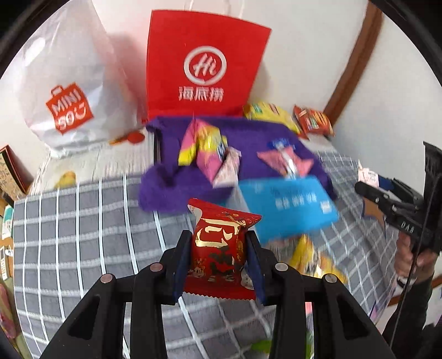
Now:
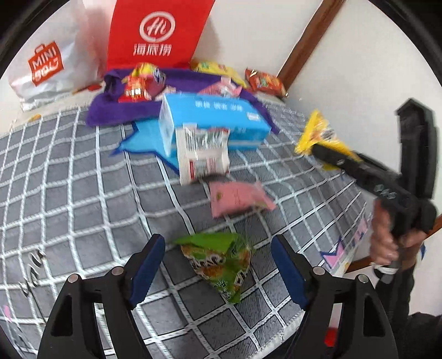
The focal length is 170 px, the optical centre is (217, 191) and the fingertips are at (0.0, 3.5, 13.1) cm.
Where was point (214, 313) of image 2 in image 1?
out of view
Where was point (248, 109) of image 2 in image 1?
[321, 196]
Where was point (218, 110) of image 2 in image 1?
[297, 207]
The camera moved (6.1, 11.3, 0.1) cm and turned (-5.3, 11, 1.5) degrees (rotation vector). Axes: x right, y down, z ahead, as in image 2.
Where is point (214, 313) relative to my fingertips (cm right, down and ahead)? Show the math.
Match in image 1: out of view, so can't triangulate
Depth ≈ 12.9 cm
Right of the camera ≈ -0.3 cm
Down from the camera ≈ 11.5 cm
Offset = (right, down, depth) - fingertips = (-0.3, 11.5, 12.9) - (0.0, 3.5, 13.1) = (-0.3, 8.0, -0.2) cm
Between the fingers? no
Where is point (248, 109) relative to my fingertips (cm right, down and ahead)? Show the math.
Match in image 1: (321, 196)
Lens distortion: too large to triangulate
Depth ≈ 25.1 cm
Right of the camera ≈ 5.0 cm
Down from the camera ≈ -13.4 cm
Offset = (right, down, depth) - fingertips = (5.0, -13.4, 25.1) - (0.0, 3.5, 13.1) = (5.0, -16.9, 12.0) cm
Between the fingers? no
